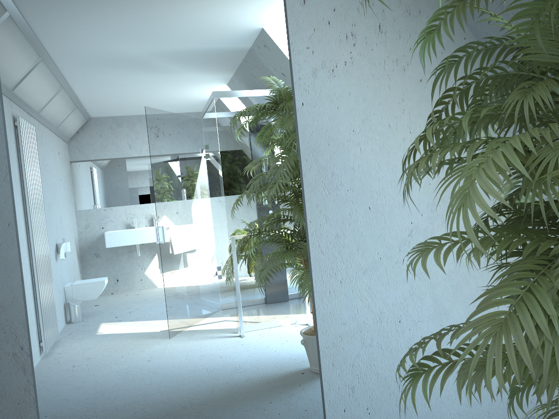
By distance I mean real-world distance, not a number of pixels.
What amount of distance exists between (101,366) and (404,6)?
6.41 ft

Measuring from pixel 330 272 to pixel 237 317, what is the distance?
0.43 metres

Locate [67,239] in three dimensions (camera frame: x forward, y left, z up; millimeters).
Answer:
(1800, 787, -113)

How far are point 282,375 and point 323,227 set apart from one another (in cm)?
64

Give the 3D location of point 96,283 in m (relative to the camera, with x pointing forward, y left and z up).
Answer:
(1.83, 0.69, -0.28)

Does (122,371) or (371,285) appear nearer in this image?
(122,371)

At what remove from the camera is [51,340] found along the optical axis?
179 cm

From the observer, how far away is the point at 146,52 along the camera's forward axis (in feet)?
6.13

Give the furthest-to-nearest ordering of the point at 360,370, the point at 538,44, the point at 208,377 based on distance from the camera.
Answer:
the point at 360,370 → the point at 208,377 → the point at 538,44

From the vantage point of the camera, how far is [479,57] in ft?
7.33

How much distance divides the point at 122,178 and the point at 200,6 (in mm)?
746

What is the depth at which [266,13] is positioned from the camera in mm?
1990

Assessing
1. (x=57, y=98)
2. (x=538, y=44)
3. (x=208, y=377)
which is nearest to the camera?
(x=538, y=44)

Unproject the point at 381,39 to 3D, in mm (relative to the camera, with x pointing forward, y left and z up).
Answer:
(2107, -443, 742)

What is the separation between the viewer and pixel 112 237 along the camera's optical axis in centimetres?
184

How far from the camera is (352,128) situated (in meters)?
2.07

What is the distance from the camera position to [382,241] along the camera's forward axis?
6.93ft

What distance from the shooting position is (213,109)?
1937 millimetres

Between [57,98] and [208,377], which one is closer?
[57,98]

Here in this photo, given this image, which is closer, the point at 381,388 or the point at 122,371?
the point at 122,371

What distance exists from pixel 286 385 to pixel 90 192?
3.63 ft

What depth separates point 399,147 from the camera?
2.13 meters

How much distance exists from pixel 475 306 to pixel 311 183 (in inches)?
38.2
